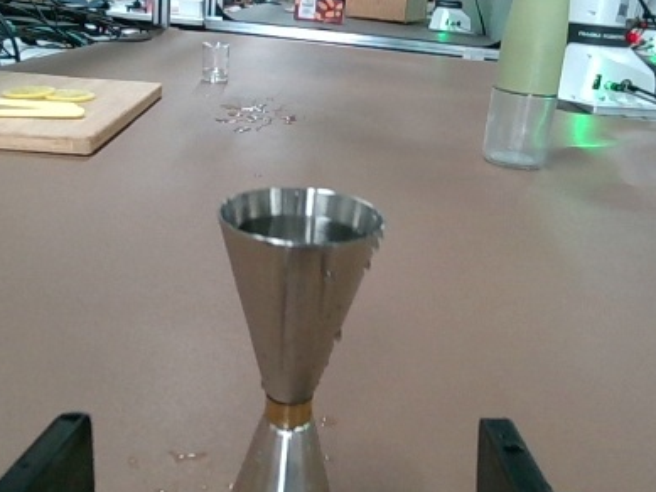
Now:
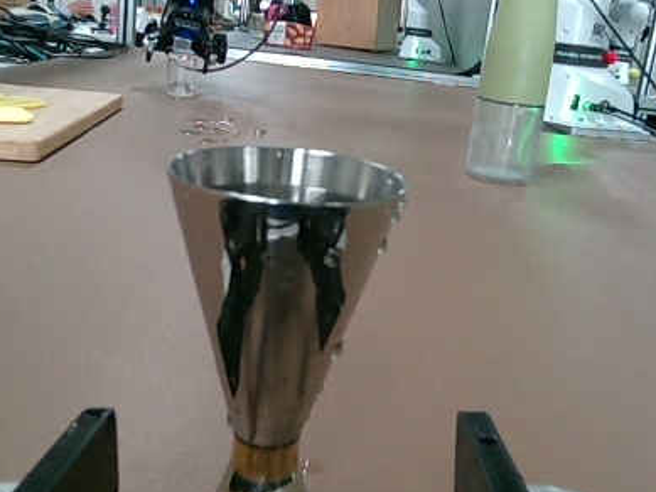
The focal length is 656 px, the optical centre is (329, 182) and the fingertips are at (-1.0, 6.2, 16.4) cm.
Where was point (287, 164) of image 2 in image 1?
[302, 200]
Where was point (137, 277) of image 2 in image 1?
[185, 262]
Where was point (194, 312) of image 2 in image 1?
[235, 298]
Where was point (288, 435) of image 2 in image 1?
[304, 395]
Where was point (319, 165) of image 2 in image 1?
[325, 201]
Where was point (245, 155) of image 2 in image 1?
[271, 196]
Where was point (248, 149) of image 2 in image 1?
[273, 190]
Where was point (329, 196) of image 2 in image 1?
[332, 227]
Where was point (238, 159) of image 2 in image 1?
[266, 199]
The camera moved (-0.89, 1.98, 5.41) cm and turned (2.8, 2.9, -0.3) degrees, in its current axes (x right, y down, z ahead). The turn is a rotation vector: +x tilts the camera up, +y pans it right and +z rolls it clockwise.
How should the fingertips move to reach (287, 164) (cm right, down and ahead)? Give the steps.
In image 1: (302, 200)
Lens distortion: small
Corrected for the turn = (302, 200) rotated by (-2.8, -2.9, 0.3) degrees = (268, 232)
Disparity in y = 232 - 164 = 68 px
Pixels from centre = 232 - 182 = 50 px
Depth = (focal length * move down - pixels from centre * move ahead) / disparity = (656 * 1.98 - 50 * 5.41) / 68 = (1298.88 - 270.5) / 68 = 1028.38 / 68 = 15.1 cm
Right of the camera = (x - centre x) * depth / focal length = (287 - 329) * 15.1 / 656 = -1.0 cm
Down from the camera = (y - centre y) * depth / focal length = (164 - 182) * 15.1 / 656 = -0.4 cm
From the fingertips = (right, down, depth) - fingertips = (-1.0, -0.4, 15.1) - (-1.0, 6.2, 16.4) = (0.0, -6.6, -1.3) cm
Between the fingers? no
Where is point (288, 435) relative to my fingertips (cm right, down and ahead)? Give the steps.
In image 1: (304, 395)
Lens distortion: small
Corrected for the turn = (304, 395) rotated by (-2.8, -2.9, 0.3) degrees = (269, 432)
Disparity in x = 269 - 288 = -19 px
Pixels from centre = 269 - 329 = -60 px
Depth = (focal length * move right - pixels from centre * move ahead) / disparity = (656 * (-0.89) - (-60) * 5.41) / (-19) = (-583.84 - (-324.6)) / (-19) = -259.24 / (-19) = 13.6 cm
Right of the camera = (x - centre x) * depth / focal length = (288 - 329) * 13.6 / 656 = -0.9 cm
Down from the camera = (y - centre y) * depth / focal length = (435 - 182) * 13.6 / 656 = 5.2 cm
From the fingertips = (right, down, depth) - fingertips = (-0.9, 5.2, 13.6) - (-1.0, 6.2, 16.4) = (0.1, -1.0, -2.8) cm
Between the fingers? maybe
